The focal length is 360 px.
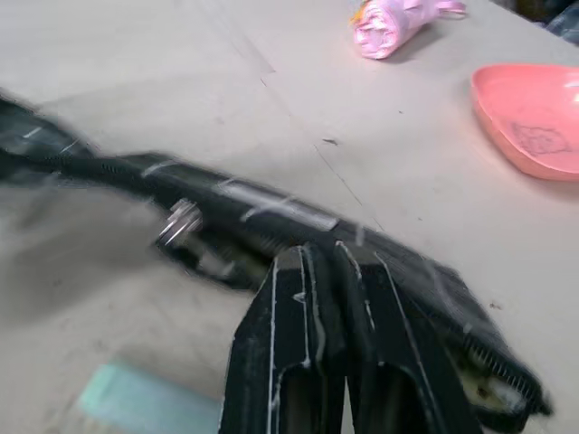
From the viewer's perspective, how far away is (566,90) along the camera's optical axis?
314 mm

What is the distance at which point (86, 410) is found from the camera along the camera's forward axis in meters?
0.16

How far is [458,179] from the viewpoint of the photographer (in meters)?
0.28

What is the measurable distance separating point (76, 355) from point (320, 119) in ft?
0.81

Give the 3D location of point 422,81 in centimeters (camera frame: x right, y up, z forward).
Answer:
(14.0, 13.7, 35.6)

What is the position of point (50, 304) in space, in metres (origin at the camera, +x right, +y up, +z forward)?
(-0.129, -0.048, 0.193)

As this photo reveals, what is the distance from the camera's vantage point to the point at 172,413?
0.16m

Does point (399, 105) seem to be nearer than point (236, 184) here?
No

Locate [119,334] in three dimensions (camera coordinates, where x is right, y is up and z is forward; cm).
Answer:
(-8.7, -6.2, 18.6)

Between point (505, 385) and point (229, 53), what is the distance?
36.4cm

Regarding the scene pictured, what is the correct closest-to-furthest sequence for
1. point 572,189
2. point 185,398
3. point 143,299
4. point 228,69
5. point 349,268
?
point 349,268 → point 185,398 → point 143,299 → point 572,189 → point 228,69

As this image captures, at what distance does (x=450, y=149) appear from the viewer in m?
0.30

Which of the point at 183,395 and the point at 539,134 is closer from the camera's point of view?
the point at 183,395

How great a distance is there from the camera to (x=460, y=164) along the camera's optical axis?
288mm

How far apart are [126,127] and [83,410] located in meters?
0.20

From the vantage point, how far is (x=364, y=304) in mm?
65

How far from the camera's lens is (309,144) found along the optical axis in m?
0.29

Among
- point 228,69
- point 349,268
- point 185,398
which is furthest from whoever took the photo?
point 228,69

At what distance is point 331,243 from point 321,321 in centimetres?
4.6

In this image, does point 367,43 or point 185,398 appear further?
point 367,43

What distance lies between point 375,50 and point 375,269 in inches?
13.60

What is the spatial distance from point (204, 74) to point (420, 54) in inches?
9.25

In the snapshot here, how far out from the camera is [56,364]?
17.4 centimetres
